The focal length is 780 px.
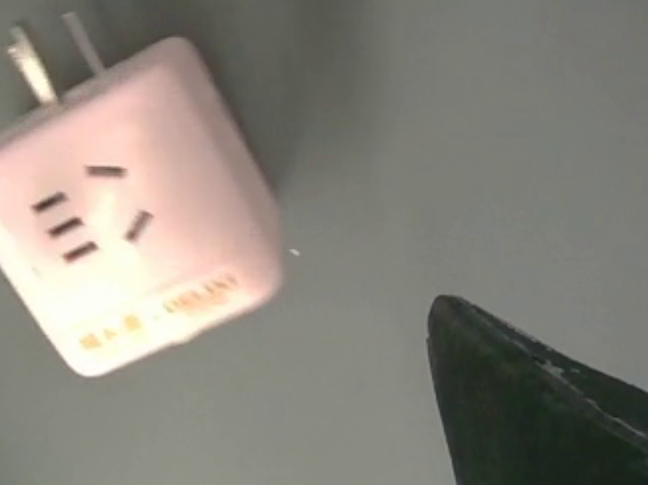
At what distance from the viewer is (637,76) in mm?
220

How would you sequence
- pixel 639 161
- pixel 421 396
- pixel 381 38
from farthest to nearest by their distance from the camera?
pixel 421 396, pixel 639 161, pixel 381 38

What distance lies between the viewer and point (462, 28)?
209 millimetres

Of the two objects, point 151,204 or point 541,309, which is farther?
point 541,309

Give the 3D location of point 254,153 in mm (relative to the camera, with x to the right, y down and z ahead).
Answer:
(-20, -25, 217)

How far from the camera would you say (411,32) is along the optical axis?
8.20 inches

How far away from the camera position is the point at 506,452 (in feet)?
0.387

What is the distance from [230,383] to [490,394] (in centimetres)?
13.5

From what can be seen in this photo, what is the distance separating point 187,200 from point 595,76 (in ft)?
0.400

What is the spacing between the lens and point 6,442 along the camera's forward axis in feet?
0.809

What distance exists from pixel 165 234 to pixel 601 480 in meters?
0.100

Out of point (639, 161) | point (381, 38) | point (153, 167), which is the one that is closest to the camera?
point (153, 167)

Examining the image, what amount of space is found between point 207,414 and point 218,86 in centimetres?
10.7

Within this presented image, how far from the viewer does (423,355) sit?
248 mm

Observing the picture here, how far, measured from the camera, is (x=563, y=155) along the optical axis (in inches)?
8.92

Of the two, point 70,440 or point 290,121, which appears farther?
point 70,440

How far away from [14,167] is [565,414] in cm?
11.4

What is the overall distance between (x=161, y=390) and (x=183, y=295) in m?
0.084

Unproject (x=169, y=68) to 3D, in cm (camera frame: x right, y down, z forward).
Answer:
(-3.3, -3.7, 16.2)

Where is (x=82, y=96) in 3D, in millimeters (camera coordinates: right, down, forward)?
(-56, -34, 173)

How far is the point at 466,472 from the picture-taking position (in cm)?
13.6

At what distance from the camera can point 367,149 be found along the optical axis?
0.220 meters

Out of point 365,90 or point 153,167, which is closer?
point 153,167
